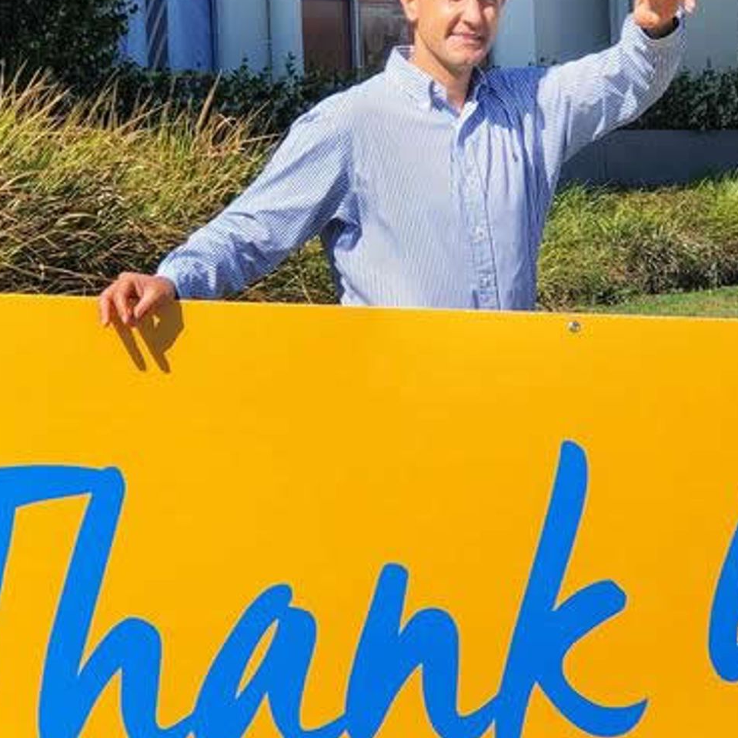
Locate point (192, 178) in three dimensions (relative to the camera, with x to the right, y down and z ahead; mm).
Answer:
(-748, -807, 9020)

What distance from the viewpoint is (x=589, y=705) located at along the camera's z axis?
365 centimetres

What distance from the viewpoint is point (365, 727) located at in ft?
11.8

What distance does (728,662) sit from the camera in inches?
145

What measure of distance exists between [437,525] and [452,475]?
0.29 feet

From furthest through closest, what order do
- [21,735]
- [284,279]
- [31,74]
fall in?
[31,74] → [284,279] → [21,735]

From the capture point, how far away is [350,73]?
1569 centimetres

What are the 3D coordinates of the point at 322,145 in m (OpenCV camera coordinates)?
(-0.09, -0.42, 3.98)

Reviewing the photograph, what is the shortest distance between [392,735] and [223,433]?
1.91ft

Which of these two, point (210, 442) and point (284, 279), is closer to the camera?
point (210, 442)

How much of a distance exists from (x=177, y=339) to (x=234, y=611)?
1.50 feet

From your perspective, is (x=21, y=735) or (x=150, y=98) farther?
(x=150, y=98)

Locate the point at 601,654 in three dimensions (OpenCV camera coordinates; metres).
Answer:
(0.40, 0.49, 3.65)

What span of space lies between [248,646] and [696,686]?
776 mm

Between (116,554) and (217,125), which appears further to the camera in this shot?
(217,125)

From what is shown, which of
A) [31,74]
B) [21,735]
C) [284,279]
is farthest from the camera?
[31,74]

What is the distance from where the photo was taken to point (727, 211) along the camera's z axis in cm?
1351

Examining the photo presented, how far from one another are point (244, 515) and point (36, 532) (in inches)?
13.3

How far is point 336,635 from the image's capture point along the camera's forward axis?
3.58 metres

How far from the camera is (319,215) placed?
158 inches

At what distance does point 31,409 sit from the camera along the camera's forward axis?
137 inches

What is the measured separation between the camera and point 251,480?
3.54 meters

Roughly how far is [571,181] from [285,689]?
12905 millimetres
